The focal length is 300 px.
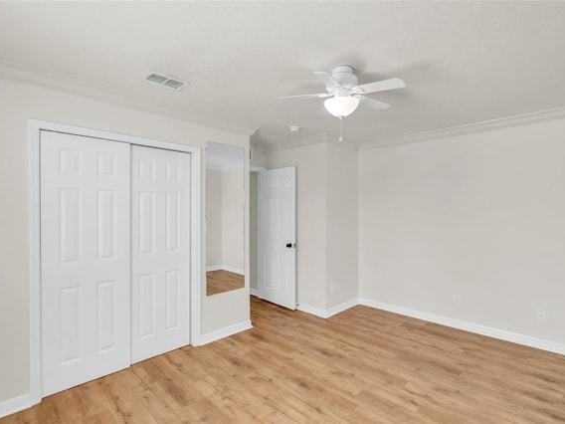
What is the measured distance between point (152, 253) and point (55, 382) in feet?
4.10

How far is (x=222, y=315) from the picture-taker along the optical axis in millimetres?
3606

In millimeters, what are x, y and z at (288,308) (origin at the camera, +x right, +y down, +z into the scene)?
(102, 1438, 4542)

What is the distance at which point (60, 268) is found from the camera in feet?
8.40

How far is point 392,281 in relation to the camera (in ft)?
14.6

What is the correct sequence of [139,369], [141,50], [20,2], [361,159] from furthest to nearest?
[361,159] → [139,369] → [141,50] → [20,2]

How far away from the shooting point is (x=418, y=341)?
3424 millimetres

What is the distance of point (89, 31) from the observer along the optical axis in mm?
1793

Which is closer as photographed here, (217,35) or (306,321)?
(217,35)

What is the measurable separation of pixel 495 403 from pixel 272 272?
10.4 ft

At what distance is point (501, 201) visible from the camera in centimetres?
348

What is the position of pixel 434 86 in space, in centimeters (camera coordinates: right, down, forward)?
(127, -105, 250)

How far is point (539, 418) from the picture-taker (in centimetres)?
214

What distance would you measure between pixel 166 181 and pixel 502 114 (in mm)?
3662

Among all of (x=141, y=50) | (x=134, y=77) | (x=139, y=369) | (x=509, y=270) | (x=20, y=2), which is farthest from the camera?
(x=509, y=270)

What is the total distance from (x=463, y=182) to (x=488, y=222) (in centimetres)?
57

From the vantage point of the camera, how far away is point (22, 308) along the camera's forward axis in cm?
237

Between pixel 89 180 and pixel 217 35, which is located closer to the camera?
pixel 217 35

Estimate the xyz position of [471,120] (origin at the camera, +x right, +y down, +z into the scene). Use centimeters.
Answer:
(220, -105, 344)

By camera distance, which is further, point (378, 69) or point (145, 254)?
point (145, 254)

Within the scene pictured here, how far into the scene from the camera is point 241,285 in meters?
3.83

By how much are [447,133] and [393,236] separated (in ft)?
5.13

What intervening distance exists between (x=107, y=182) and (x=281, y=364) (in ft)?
7.71
